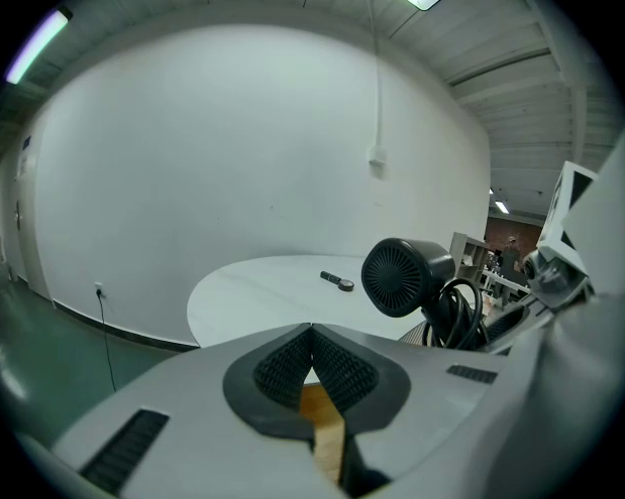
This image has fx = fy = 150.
[request] How far from point (x=338, y=198) is point (x=371, y=163) in cm? Roughly is fine.
[reply] Approx. 28cm.
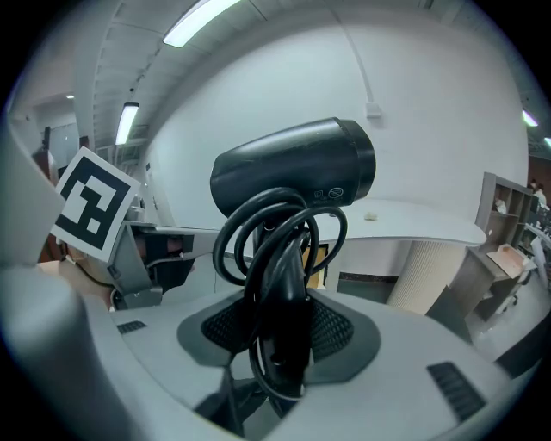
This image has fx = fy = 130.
[request] How far from point (x=381, y=274) is point (x=316, y=238) in cm? Roughly is fine.
[reply] Approx. 128cm.
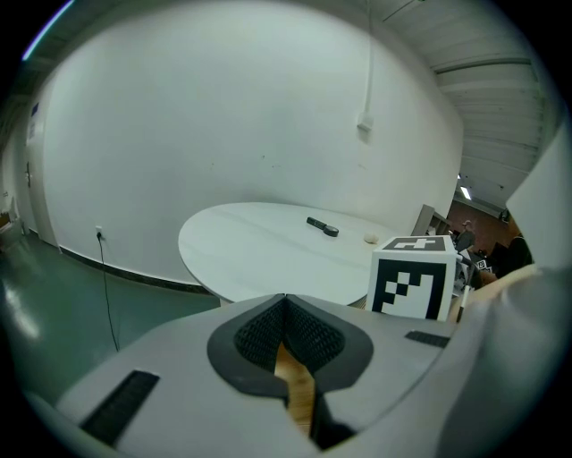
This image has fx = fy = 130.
[request] How far from point (x=372, y=240) is point (x=237, y=134) in cm? Roughly is fine.
[reply] Approx. 73cm.
